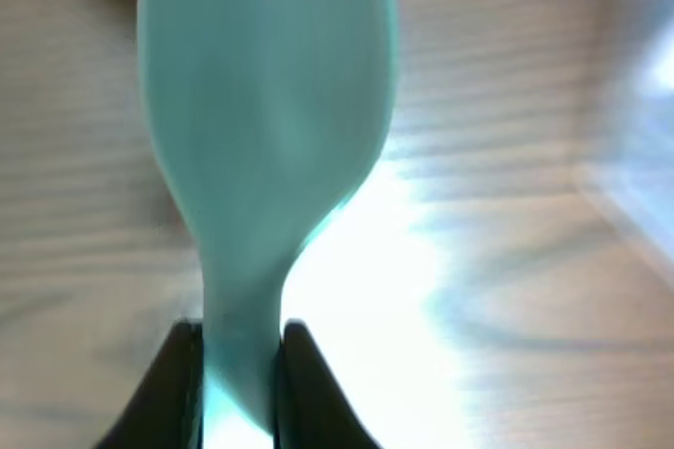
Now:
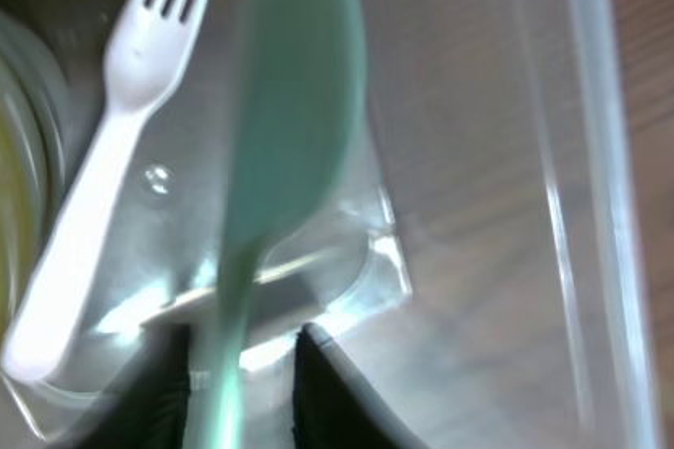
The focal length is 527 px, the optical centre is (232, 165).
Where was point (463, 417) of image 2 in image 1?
out of view
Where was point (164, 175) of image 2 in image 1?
out of view
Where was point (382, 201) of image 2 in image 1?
out of view
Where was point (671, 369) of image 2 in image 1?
out of view
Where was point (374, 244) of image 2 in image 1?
out of view
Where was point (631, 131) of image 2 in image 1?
out of view
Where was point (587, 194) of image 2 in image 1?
out of view
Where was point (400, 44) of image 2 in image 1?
out of view
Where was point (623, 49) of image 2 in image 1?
out of view
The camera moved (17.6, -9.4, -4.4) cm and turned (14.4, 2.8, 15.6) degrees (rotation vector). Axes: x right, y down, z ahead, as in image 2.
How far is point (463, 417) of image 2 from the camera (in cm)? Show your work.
Match in image 1: out of view, so can't triangulate
Depth ≈ 23.9 cm
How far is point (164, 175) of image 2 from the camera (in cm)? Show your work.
Match in image 1: out of view, so can't triangulate
Depth ≈ 18.7 cm
